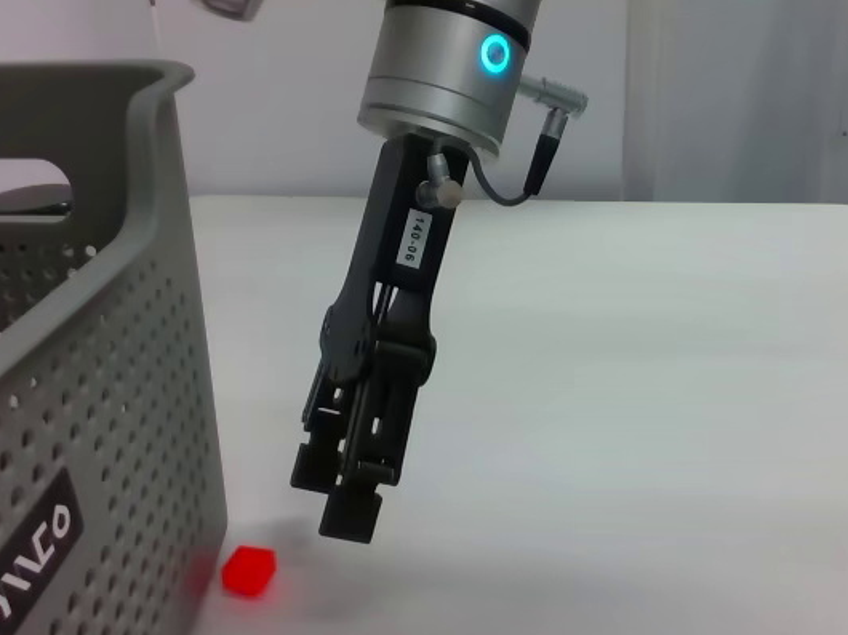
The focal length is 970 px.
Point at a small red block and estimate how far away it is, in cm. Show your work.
Position in the image: (250, 571)
Edge pixels: (221, 572), (276, 572)
Apparent size = 276 - 221 = 55 px
Real size ≈ 2.1 cm
Distance from the camera = focal length × real size / apparent size = 970 × 2.1 / 55 = 37.0 cm
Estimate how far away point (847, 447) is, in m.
0.460
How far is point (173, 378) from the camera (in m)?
0.335
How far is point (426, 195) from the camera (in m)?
0.341
